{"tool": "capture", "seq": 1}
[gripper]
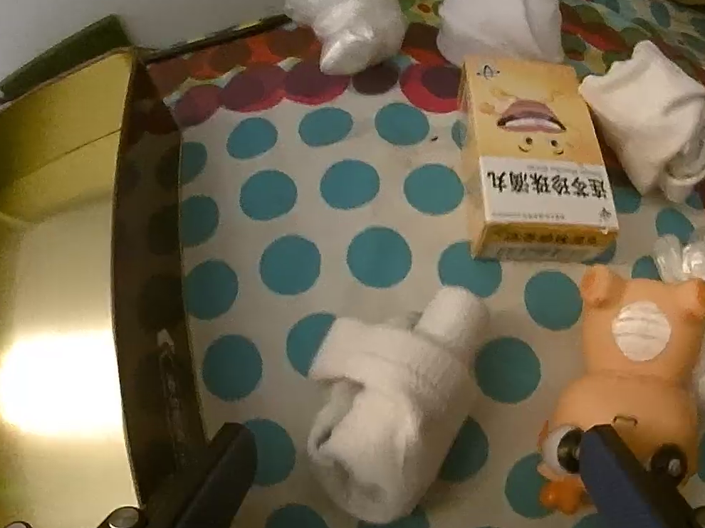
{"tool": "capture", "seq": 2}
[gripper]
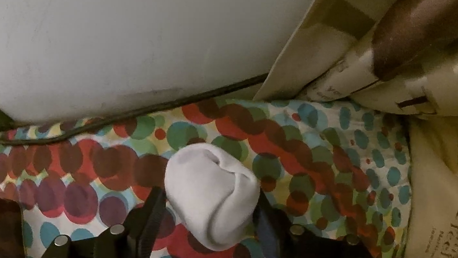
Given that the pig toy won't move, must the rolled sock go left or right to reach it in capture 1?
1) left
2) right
2

